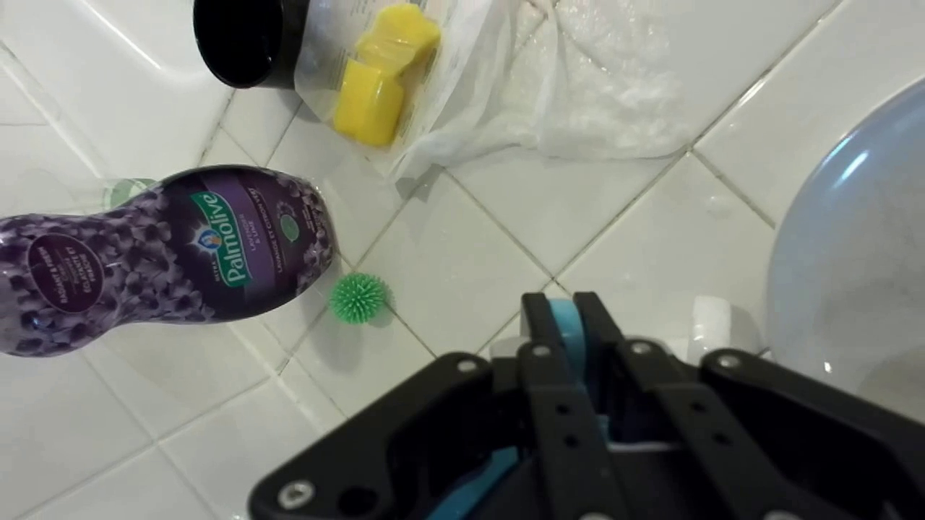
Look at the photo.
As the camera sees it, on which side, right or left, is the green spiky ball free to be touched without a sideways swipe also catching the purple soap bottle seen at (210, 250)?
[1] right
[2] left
[1] right

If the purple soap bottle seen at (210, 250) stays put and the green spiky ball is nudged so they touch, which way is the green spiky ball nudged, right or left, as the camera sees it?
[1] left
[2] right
[1] left

